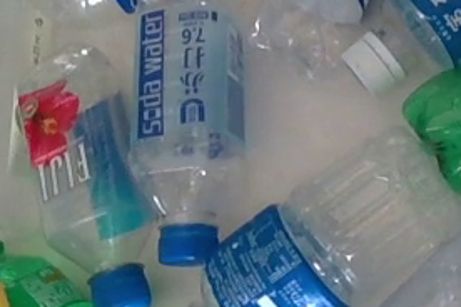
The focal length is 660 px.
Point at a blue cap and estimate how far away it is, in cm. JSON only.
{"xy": [121, 291], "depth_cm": 34.3}
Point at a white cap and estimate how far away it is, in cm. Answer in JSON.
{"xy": [369, 57], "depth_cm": 34.0}
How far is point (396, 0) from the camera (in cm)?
33.9
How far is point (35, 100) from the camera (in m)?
0.389
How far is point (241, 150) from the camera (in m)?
0.372
